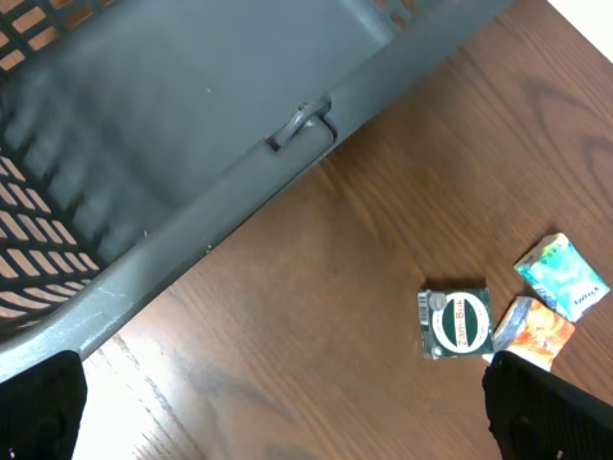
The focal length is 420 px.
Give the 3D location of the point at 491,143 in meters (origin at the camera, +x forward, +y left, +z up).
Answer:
(0.459, -0.198, 0.093)

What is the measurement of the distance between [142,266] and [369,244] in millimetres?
319

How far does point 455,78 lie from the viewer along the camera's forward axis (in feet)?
1.51

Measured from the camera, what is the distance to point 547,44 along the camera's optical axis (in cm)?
49.2

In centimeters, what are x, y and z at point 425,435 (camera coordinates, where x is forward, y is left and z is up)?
(40.3, -11.4, -19.7)

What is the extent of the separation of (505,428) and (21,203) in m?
0.34

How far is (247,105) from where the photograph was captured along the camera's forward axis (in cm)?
38.2

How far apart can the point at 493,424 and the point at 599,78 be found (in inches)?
21.58

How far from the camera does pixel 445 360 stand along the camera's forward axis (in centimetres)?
41.7

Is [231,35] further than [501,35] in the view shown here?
No

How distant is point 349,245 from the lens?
413 mm

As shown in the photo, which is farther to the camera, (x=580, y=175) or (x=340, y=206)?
(x=580, y=175)

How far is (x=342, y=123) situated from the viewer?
5.14 inches

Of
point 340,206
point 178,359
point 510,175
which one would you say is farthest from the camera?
point 510,175

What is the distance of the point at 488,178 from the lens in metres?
0.45

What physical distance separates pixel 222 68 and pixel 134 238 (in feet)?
0.58

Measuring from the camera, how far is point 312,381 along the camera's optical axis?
1.276ft
